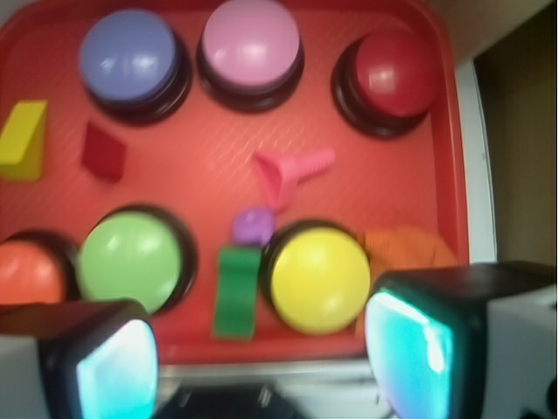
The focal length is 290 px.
Point (216, 222) is how far from the camera?
Seen from the camera, point (216, 222) lies at a depth of 22.9 cm.
Let me know the depth of point (453, 231).
From the viewpoint of this photo, point (453, 231) is 23.1 cm away.
depth of point (112, 250)
Along the camera's viewing axis, point (112, 250) is 19.6 cm out.
At what distance from the camera does point (472, 18) appear?
The z-distance from the camera to point (472, 18) is 19.6 cm.
Between point (196, 68) and point (118, 56), which is nearer the lens?
Of point (118, 56) and point (196, 68), the camera is closer to point (118, 56).
